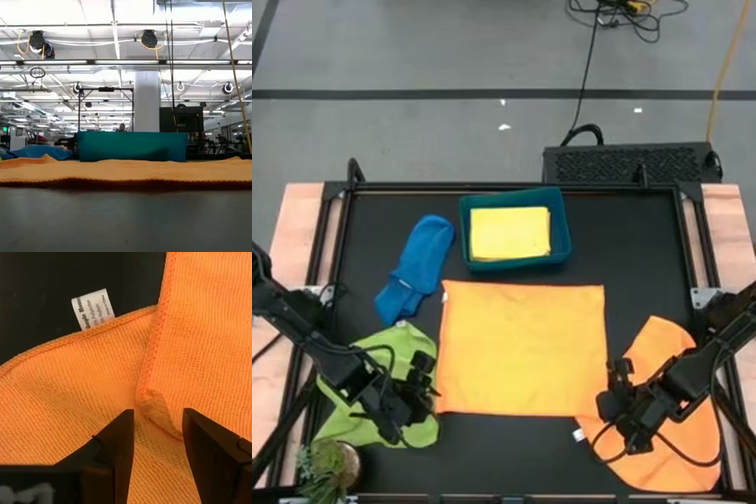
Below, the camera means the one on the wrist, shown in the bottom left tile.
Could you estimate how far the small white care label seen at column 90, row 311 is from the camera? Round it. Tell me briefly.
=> The camera is 13 cm from the small white care label seen at column 90, row 311.
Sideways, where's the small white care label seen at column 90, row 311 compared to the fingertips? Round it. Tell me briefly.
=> Approximately 4 cm to the left.
